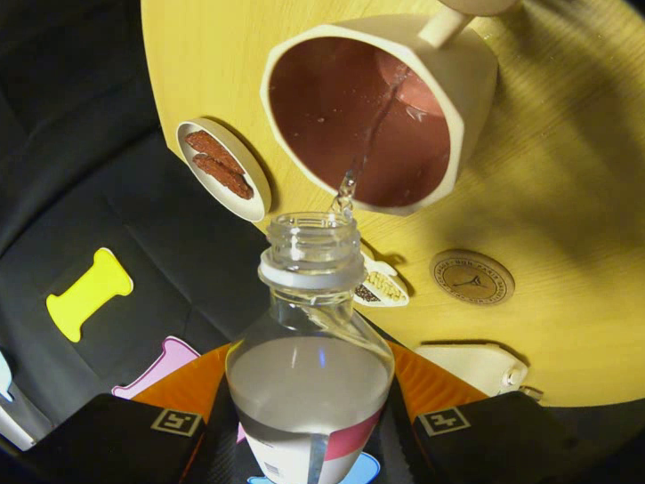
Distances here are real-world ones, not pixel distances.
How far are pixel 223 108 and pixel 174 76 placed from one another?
0.109 metres

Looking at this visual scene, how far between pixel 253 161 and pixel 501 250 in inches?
12.72

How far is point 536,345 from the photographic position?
0.305 metres

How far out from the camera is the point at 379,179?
0.136 m

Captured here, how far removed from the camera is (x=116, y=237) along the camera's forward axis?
2.227ft

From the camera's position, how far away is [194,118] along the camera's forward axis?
358 mm

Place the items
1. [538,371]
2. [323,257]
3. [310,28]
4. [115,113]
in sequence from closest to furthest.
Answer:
[323,257]
[310,28]
[538,371]
[115,113]

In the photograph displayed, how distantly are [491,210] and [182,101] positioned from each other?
44.4 centimetres

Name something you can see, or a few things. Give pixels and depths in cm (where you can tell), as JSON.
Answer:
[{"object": "wooden table", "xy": [609, 192]}, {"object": "coaster", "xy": [471, 278], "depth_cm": 29.1}, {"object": "bottle", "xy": [307, 380], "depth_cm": 8.6}, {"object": "cup", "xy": [378, 113]}]

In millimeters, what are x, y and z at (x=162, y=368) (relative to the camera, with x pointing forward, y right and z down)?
(568, -384, 359)

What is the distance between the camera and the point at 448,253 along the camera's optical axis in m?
0.288

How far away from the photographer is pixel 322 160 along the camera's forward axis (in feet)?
0.469

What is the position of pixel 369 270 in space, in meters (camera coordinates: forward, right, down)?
(0.406, 0.066, 0.046)

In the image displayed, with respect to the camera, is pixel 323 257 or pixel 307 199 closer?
pixel 323 257

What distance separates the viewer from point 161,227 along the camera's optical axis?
0.721 m

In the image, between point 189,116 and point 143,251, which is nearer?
point 189,116

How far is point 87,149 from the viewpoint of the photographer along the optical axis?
2.085 feet

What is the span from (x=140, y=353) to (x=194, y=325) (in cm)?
17.7
